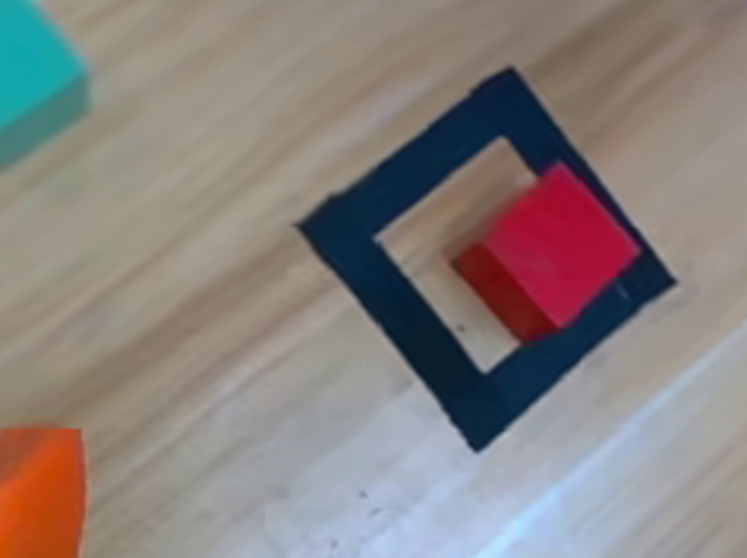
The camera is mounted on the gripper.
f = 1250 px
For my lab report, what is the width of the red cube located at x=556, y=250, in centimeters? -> 5.1 centimetres
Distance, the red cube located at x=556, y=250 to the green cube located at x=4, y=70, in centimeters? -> 18.5 centimetres
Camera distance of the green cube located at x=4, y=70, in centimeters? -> 38.4 centimetres
